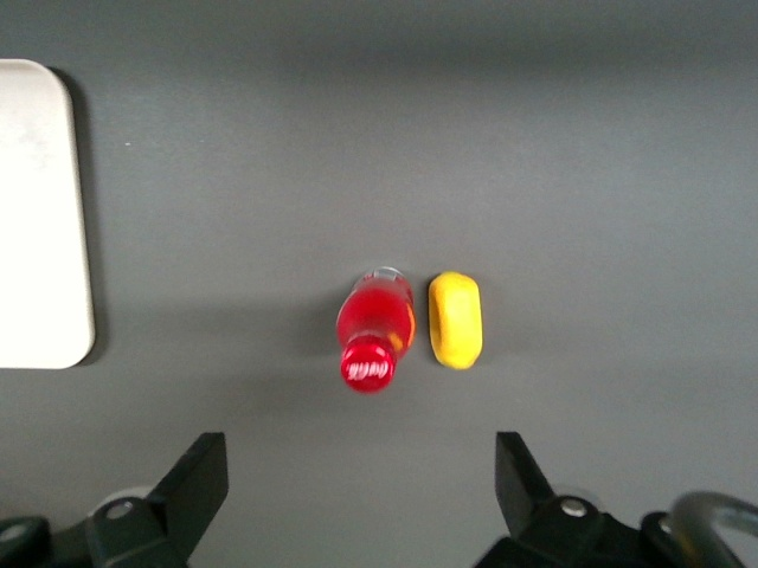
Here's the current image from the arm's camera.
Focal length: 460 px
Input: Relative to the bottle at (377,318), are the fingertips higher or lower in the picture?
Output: The fingertips are lower in the picture.
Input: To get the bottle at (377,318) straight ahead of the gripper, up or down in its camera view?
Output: Up, in the camera frame.
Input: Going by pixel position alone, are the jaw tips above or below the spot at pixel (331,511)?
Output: In the image, the jaw tips are above the spot at pixel (331,511).
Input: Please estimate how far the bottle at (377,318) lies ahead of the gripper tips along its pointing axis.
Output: 0.109 m in the pointing direction.
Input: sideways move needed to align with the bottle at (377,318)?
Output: Roughly 0.005 m to the right for the bottle at (377,318).
